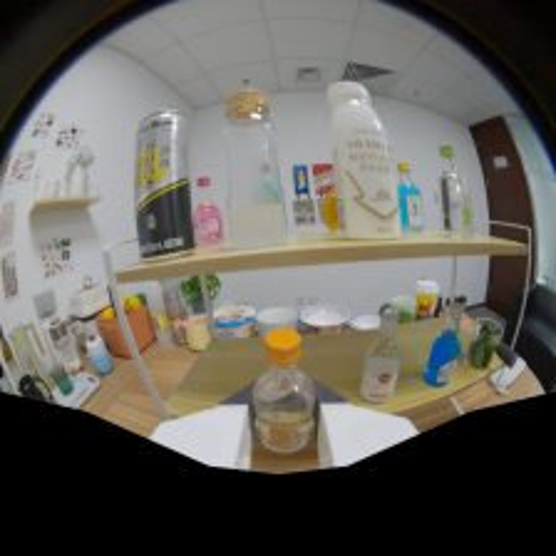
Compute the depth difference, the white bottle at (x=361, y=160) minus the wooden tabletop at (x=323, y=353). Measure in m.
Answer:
Around -0.169 meters.
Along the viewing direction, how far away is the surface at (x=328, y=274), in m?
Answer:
Around 1.981 meters.
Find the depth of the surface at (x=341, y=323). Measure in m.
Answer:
Around 0.569 meters.
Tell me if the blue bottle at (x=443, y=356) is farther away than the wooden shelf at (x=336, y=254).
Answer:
Yes.
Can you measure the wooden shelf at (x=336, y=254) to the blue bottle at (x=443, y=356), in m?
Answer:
Around 0.175 meters.
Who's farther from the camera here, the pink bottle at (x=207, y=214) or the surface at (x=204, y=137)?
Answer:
The surface at (x=204, y=137).
